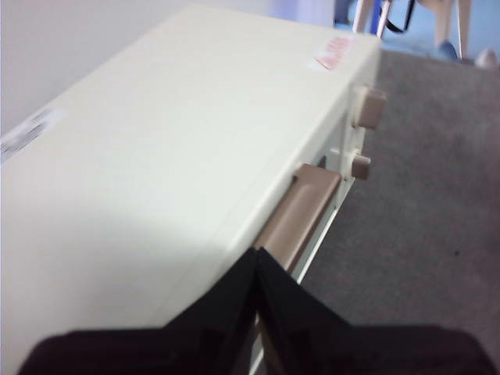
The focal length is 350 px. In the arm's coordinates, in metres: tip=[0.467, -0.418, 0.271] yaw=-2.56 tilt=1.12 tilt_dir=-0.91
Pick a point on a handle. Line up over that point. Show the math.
Handle: at (300, 211)
Going straight down, the gripper lands at: (276, 322)
Gap right in the picture ≈ 0.015 m
Gap up in the picture ≈ 0.067 m
Picture right, in the arm's axes = (cos(yaw), sin(yaw)) = (cos(-2.56), sin(-2.56)) = (-0.836, -0.549)
Picture up, in the arm's axes = (-sin(yaw), cos(yaw)) = (0.549, -0.836)
Move = gap right * picture right + gap up * picture up = 0.015 * (-0.836, -0.549) + 0.067 * (0.549, -0.836) = (0.024, -0.064) m
Target = tip + move = (0.467, -0.418) + (0.024, -0.064) = (0.491, -0.482) m
Distance to move = sqrt(0.024^2 + (-0.064)^2) = 0.068 m
Already lined up (within 0.02 m)? 0.068 >= 0.02, so no
